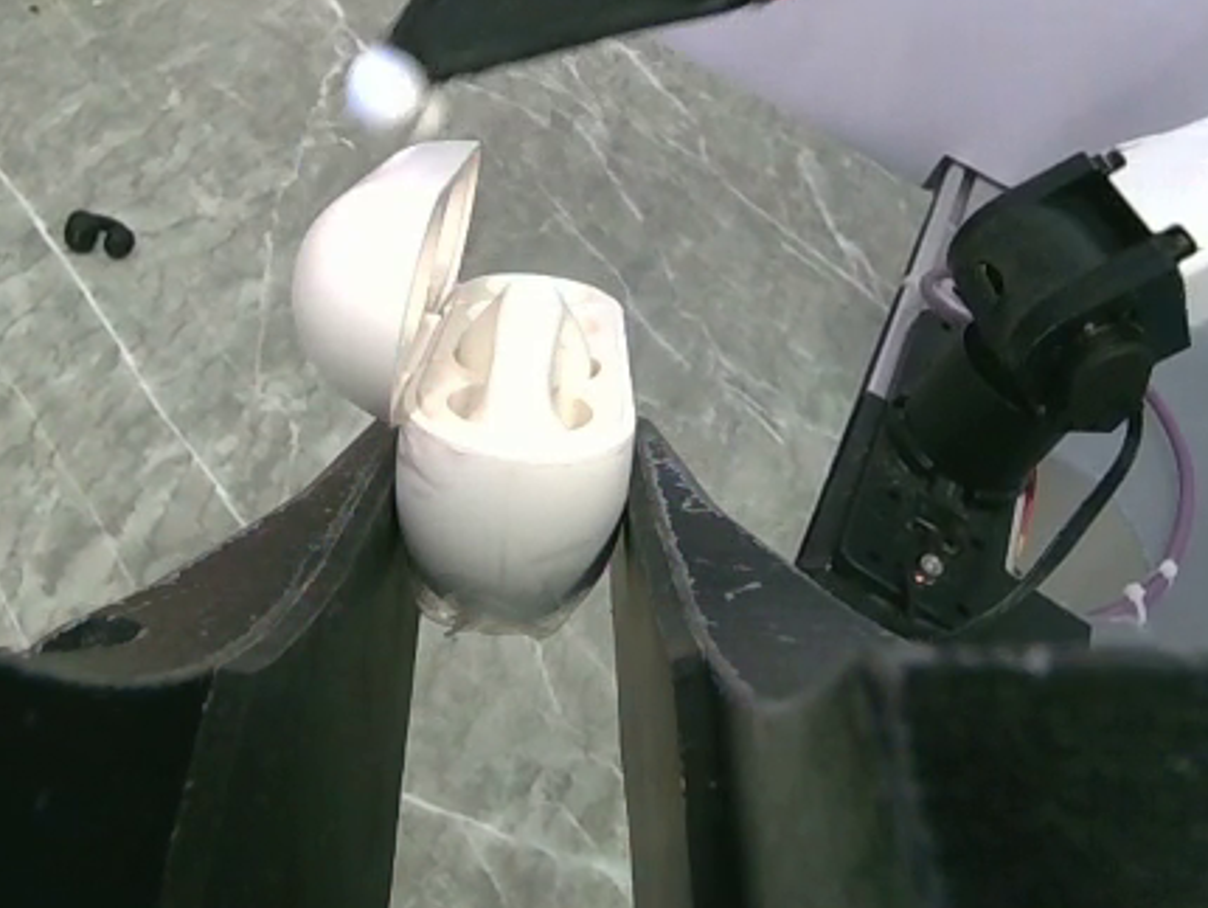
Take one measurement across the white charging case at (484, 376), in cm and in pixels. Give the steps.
Actual size ≈ 5.0 cm
Edges: (385, 164), (585, 592)
Size in pixels = √((585 - 385)² + (592 - 164)²) = 472 px
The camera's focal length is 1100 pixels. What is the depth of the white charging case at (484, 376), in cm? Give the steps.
Distance = focal length × actual size / size in pixels = 1100 × 5.0 / 472 = 11.7 cm
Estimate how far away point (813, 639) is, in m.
0.08
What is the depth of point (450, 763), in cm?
34.1
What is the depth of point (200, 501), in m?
0.38
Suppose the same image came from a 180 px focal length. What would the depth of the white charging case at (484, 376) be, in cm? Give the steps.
Distance = focal length × actual size / size in pixels = 180 × 5.0 / 472 = 1.9 cm
